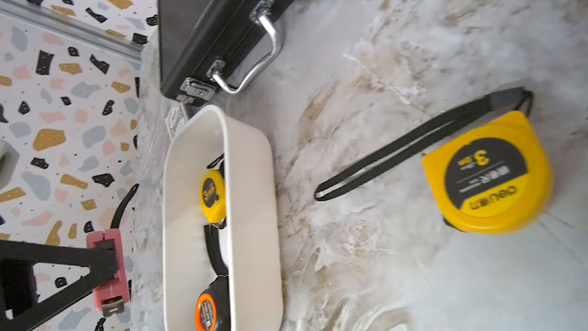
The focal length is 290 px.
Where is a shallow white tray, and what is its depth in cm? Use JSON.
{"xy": [214, 134], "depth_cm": 35.1}
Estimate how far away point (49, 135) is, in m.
0.65
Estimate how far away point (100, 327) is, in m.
0.69
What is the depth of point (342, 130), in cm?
25.3
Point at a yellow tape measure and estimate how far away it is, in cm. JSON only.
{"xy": [488, 171], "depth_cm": 14.9}
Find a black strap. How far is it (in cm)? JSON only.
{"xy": [459, 116], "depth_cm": 18.2}
